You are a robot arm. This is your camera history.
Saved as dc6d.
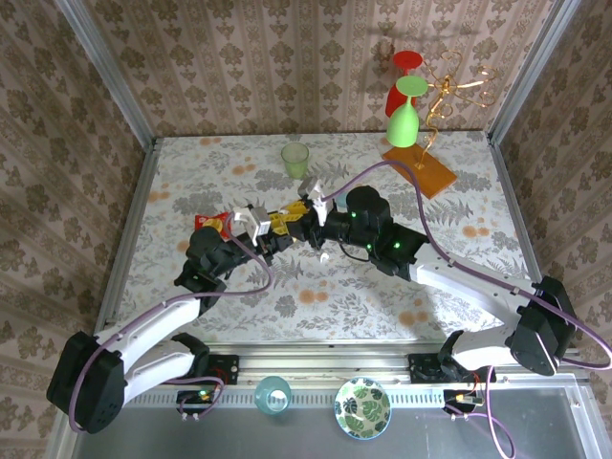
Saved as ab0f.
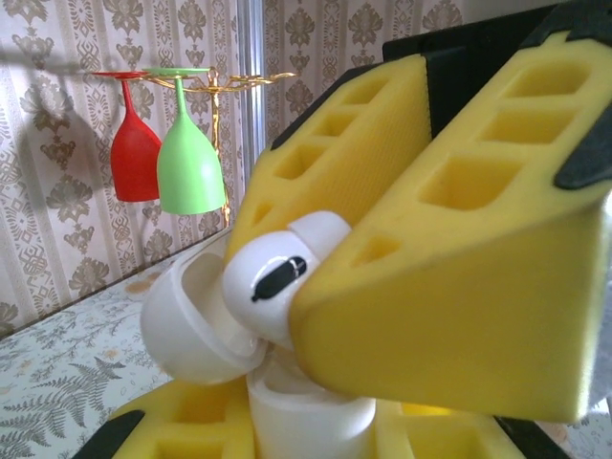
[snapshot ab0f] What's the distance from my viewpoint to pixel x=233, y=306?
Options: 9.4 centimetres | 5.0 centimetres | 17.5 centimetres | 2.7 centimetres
5.0 centimetres
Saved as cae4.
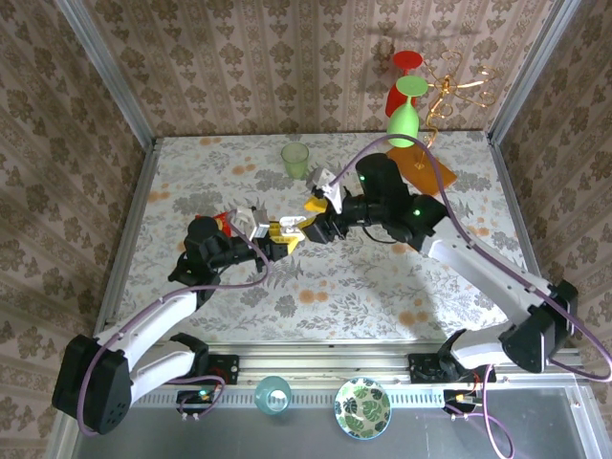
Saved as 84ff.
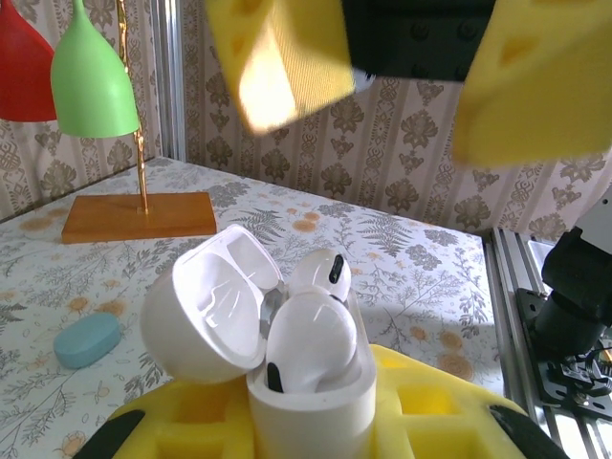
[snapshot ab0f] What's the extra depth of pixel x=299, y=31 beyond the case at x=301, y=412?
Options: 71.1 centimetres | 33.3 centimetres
71.1 centimetres
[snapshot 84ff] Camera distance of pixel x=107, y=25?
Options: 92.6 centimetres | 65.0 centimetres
65.0 centimetres
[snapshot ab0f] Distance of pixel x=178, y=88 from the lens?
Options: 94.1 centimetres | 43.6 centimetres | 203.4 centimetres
43.6 centimetres
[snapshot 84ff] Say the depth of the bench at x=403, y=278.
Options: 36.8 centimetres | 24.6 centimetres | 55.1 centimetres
55.1 centimetres
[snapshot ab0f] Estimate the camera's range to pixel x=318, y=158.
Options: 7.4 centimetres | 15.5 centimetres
7.4 centimetres
